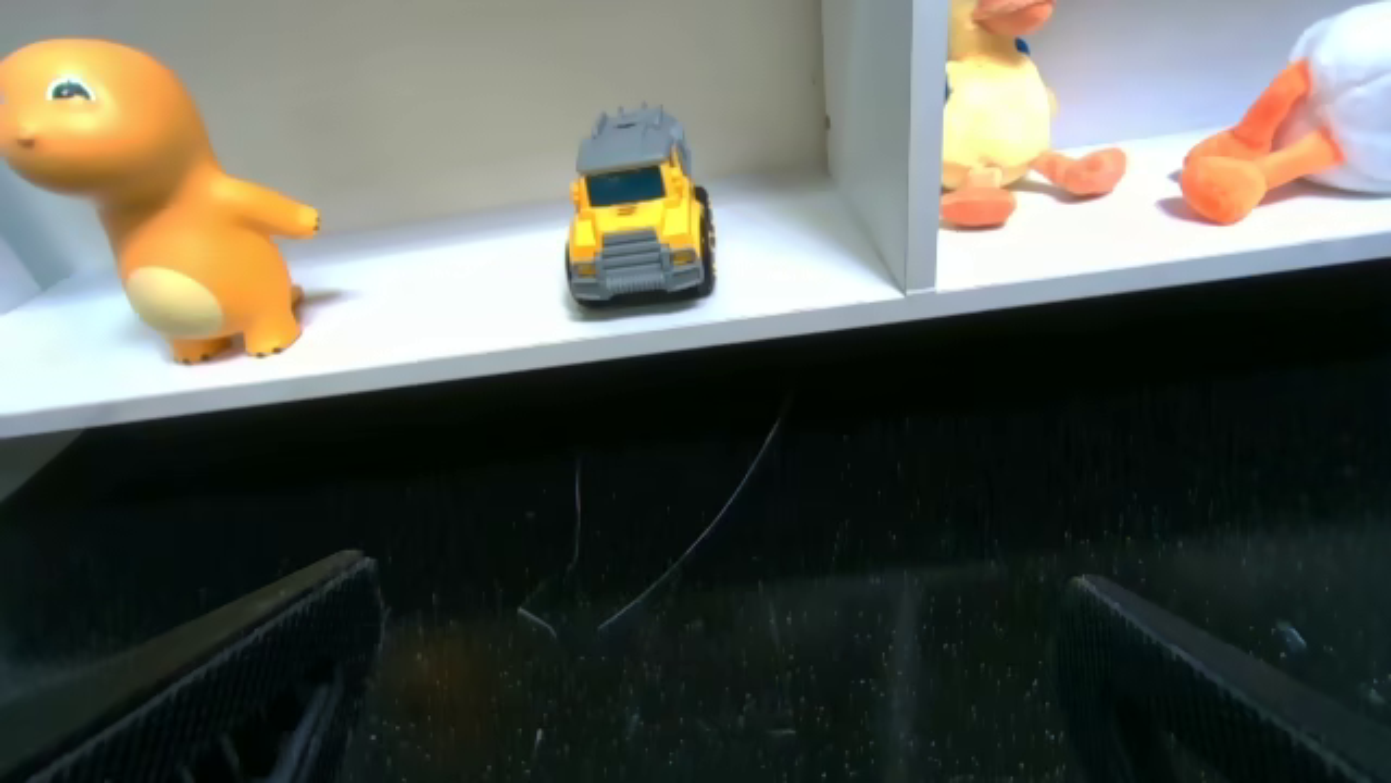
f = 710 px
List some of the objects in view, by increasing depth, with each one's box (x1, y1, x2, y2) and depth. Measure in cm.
1. orange dinosaur figurine: [0, 39, 319, 363]; 26.5 cm
2. yellow toy truck: [565, 104, 715, 307]; 28.2 cm
3. yellow duck plush toy: [941, 0, 1126, 228]; 33.2 cm

